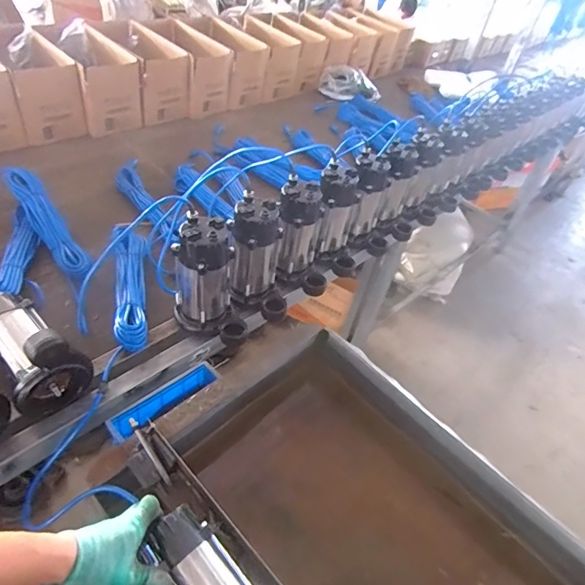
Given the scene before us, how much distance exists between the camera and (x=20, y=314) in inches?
30.64

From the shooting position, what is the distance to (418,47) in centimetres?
236.4

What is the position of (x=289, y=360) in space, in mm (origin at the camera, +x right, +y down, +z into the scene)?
(-7, 145, 951)

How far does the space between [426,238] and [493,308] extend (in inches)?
19.61

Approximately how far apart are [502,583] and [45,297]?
41.30 inches

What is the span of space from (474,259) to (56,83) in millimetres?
2156

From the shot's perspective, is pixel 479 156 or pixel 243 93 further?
pixel 243 93

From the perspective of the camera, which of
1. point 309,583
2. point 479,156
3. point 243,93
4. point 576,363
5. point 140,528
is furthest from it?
point 576,363

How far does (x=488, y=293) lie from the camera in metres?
2.346

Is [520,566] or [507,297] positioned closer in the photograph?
[520,566]

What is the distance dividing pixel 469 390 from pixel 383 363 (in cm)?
44.7

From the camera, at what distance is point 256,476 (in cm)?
101.3

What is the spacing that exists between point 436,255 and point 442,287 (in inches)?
7.59

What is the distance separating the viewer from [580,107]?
2164 millimetres

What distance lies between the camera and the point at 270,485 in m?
0.999

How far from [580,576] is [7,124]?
166.9 centimetres

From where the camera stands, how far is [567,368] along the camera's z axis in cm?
208.8

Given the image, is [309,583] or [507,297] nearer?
[309,583]

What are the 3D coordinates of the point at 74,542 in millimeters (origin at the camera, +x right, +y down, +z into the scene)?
(-233, 267, 474)

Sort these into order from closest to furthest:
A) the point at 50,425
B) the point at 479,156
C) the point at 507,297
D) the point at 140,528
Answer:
1. the point at 140,528
2. the point at 50,425
3. the point at 479,156
4. the point at 507,297

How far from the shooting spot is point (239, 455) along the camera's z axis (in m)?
1.032

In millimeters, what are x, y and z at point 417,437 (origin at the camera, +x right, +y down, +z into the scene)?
(258, 299, 911)

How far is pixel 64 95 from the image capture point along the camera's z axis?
1.278 m
